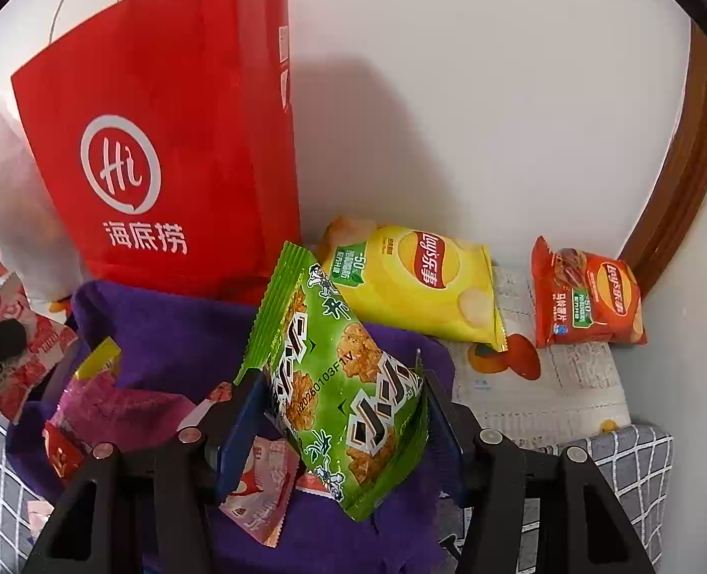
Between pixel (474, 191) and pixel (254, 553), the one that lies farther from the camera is pixel (474, 191).
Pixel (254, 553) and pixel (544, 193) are 42.7 centimetres apart.
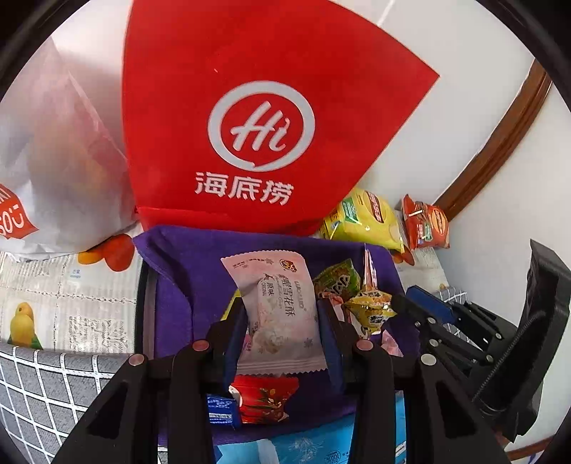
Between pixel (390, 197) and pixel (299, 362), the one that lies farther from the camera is pixel (390, 197).
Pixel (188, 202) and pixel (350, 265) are 18.4 centimetres apart.
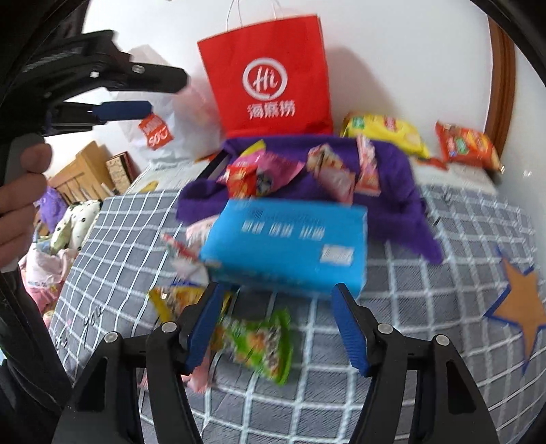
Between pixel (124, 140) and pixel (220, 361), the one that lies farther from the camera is pixel (124, 140).
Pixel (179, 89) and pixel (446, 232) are 32.1 centimetres apart.
